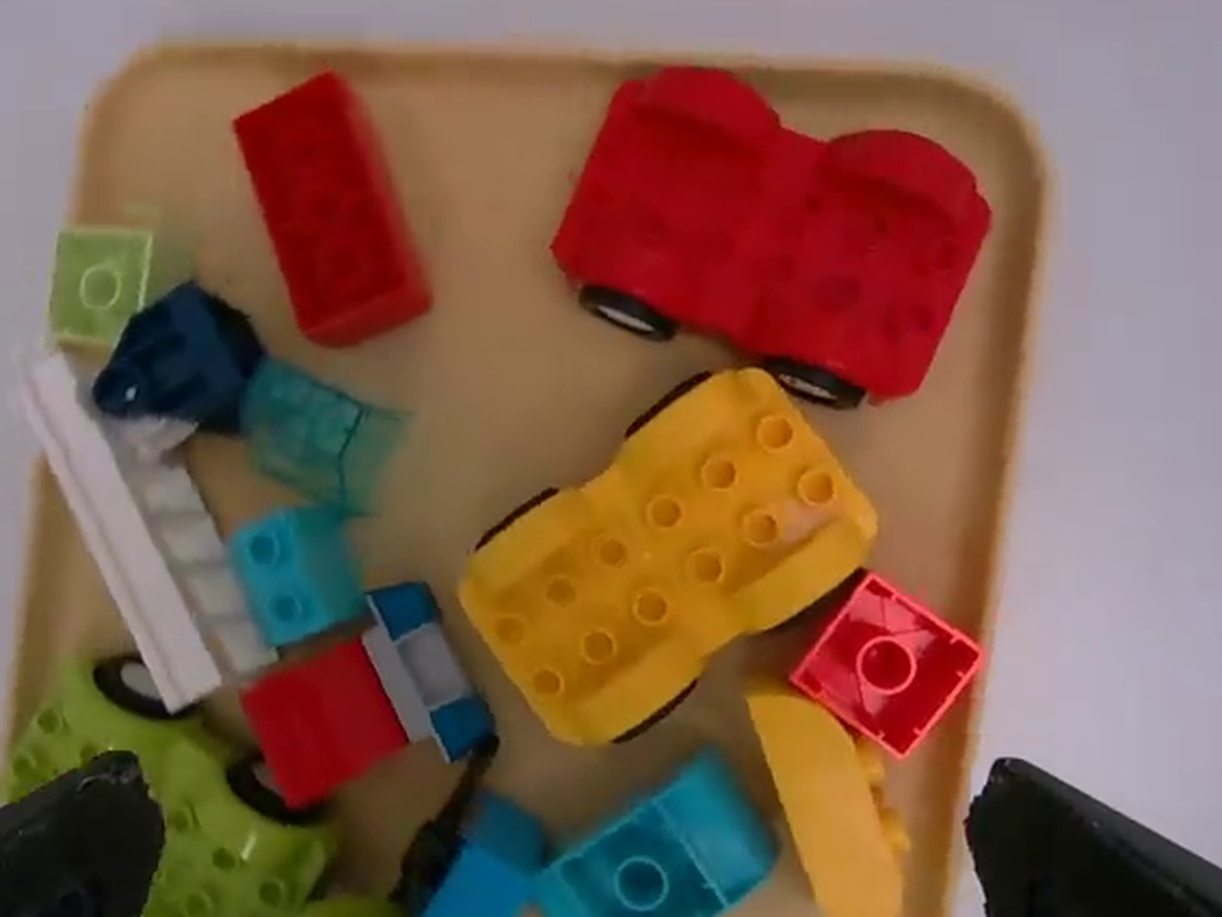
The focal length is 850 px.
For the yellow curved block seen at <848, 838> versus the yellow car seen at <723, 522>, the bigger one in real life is the yellow car.
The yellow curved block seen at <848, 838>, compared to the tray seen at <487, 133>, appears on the right side in the image.
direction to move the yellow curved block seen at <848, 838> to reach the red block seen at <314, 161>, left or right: left
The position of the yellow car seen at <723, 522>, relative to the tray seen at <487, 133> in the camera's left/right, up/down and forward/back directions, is 5.9cm to the right, 10.8cm down and 3.4cm back.
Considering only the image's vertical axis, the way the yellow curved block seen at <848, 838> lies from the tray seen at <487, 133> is down.
